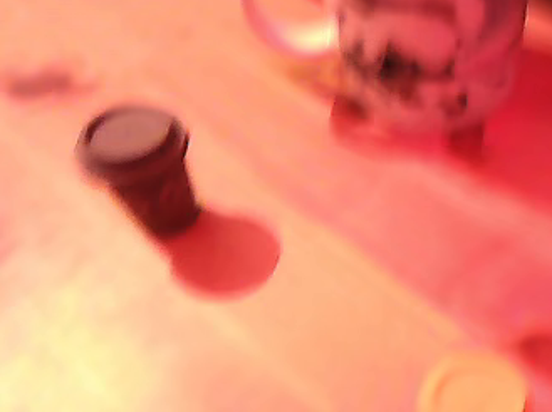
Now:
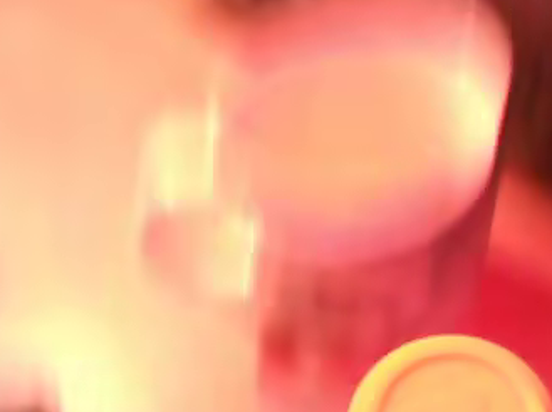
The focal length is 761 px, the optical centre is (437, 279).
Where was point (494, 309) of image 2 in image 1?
[530, 78]
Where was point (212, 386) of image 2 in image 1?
[298, 137]
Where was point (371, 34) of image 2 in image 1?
out of view
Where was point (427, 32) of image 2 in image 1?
out of view
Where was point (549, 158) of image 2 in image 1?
out of view
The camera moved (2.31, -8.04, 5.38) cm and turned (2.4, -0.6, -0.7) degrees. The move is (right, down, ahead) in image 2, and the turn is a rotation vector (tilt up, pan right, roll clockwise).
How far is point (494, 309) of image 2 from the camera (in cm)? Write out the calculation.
Same point in image 1: (530, 78)
Lens distortion: small
Corrected for the turn = (530, 78) rotated by (-2.4, 0.6, 0.7) degrees = (539, 113)
Shift in y = 113 − 309 = -196 px
Pixels from centre = 113 − 279 = -166 px
Depth = (focal length × move down − pixels from centre × move ahead) / shift = (761 × (-8.04) − (-166) × 5.38) / (-196) = (-6118.44 − (-893.08)) / (-196) = -5225.36 / (-196) = 26.7 cm
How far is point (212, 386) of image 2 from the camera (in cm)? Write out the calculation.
Same point in image 1: (298, 137)
Lens distortion: small
Corrected for the turn = (298, 137) rotated by (-2.4, 0.6, 0.7) degrees = (309, 168)
Shift in y = 168 − 386 = -218 px
Pixels from centre = 168 − 279 = -111 px
Depth = (focal length × move down − pixels from centre × move ahead) / shift = (761 × (-8.04) − (-111) × 5.38) / (-218) = (-6118.44 − (-597.18)) / (-218) = -5521.26 / (-218) = 25.3 cm
